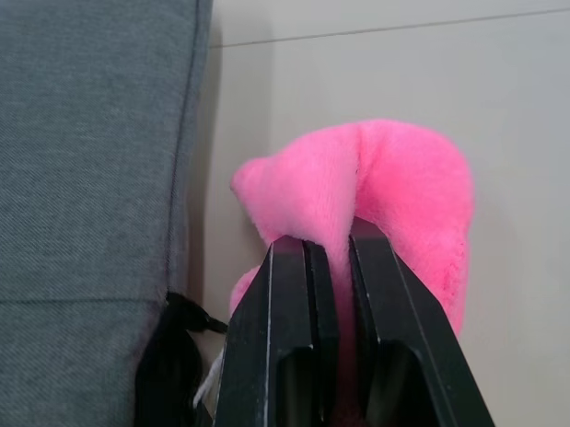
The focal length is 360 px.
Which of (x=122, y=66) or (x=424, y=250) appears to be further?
(x=122, y=66)

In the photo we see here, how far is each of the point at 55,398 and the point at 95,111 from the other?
0.094 metres

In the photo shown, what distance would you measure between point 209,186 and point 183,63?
0.055 meters

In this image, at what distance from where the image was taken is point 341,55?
0.223 metres

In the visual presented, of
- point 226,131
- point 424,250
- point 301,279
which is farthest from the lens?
point 226,131

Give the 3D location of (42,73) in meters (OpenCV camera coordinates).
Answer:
(-0.091, -0.053, 0.134)

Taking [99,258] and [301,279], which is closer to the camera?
[301,279]

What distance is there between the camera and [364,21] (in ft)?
0.782

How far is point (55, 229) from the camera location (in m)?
0.109

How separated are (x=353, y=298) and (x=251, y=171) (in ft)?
0.159

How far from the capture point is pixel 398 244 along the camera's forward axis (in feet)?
0.296

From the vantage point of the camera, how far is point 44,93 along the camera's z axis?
13.0 centimetres

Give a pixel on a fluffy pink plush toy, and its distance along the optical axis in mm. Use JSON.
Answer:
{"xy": [401, 185], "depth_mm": 94}

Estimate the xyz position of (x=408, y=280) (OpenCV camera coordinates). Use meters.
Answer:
(0.022, 0.012, 0.065)

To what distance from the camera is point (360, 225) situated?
0.261 feet

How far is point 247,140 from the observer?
7.42 inches

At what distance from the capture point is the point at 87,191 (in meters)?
0.118
